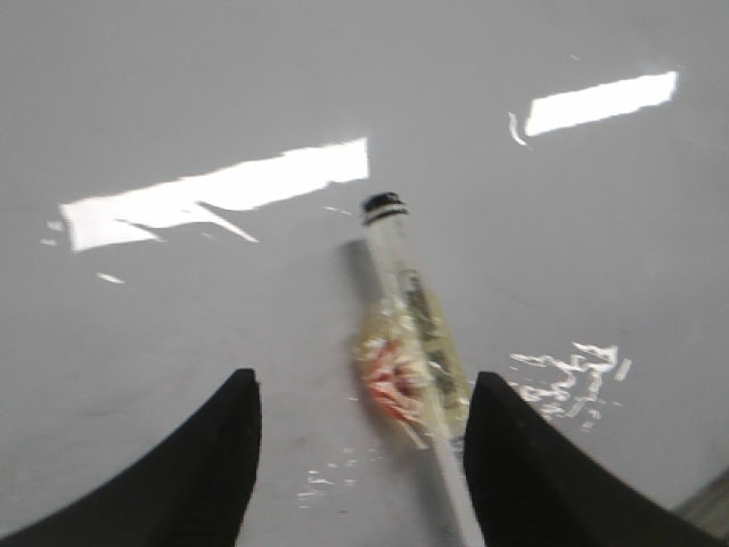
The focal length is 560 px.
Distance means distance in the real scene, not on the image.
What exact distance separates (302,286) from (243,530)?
7.7 cm

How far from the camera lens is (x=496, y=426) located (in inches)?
3.82

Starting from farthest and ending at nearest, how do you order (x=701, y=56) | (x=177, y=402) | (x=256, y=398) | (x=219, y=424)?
1. (x=701, y=56)
2. (x=177, y=402)
3. (x=256, y=398)
4. (x=219, y=424)

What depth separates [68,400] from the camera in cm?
15.9

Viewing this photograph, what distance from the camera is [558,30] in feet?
1.00

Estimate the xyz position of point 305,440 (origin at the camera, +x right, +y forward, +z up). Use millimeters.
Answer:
(-19, 178, -60)

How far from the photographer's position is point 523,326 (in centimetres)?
22.8

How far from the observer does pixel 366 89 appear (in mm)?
239

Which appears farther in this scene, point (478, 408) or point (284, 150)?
point (284, 150)

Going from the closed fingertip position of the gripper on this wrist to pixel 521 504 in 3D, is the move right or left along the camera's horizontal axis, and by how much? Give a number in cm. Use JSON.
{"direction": "right", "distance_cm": 2.4}

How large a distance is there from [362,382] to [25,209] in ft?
0.39

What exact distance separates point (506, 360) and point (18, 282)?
0.17 metres

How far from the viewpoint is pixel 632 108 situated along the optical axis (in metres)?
0.31

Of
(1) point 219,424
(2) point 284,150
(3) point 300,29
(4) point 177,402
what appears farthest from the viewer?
(3) point 300,29

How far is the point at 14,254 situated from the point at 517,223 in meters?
0.19

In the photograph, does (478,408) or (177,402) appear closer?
(478,408)

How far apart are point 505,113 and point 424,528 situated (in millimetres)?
182

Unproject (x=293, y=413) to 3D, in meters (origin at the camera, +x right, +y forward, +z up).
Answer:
(-0.023, 0.180, -0.052)

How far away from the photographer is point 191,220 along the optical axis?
7.48 inches

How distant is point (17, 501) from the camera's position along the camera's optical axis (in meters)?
0.15

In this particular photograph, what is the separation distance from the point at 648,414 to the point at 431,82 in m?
0.17

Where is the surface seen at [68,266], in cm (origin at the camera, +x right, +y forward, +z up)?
(-8.9, 17.1, -0.5)

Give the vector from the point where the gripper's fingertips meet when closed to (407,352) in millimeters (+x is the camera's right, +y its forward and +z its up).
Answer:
(14, 72, -1)

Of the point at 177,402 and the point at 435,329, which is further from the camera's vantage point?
the point at 435,329

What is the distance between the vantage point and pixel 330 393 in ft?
0.61

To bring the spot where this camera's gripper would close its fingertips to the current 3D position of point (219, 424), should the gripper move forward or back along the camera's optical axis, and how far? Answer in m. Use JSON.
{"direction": "back", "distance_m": 0.029}

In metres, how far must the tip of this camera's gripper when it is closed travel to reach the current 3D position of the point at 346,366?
0.08
